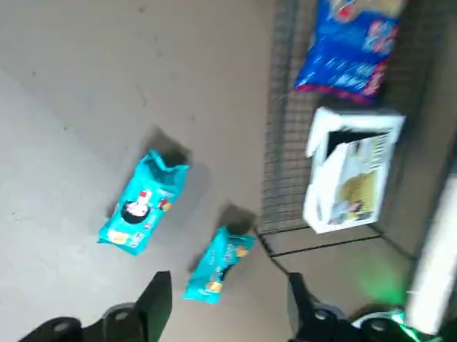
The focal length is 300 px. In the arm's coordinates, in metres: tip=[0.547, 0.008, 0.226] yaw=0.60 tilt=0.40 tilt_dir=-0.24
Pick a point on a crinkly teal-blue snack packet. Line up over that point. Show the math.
Crinkly teal-blue snack packet: at (156, 184)
Going straight down, the gripper lands at: (189, 152)
Gap right in the image ≈ -0.040 m
Gap up in the image ≈ -0.020 m
Image right, in the arm's axes = (cos(yaw), sin(yaw)) = (cos(0.60), sin(0.60)) = (0.825, 0.565)
Image up, in the arm's axes = (-sin(yaw), cos(yaw)) = (-0.565, 0.825)
Move = gap right × image right + gap up × image up = -0.040 × (0.825, 0.565) + (-0.020) × (-0.565, 0.825) = (-0.022, -0.039) m
Goal = tip + move = (0.547, 0.008) + (-0.022, -0.039) = (0.525, -0.031) m
Distance to move = √((-0.022)² + (-0.039)²) = 0.045 m
Lined up before the move (within 0.02 m)? 0.045 ≥ 0.02, so no
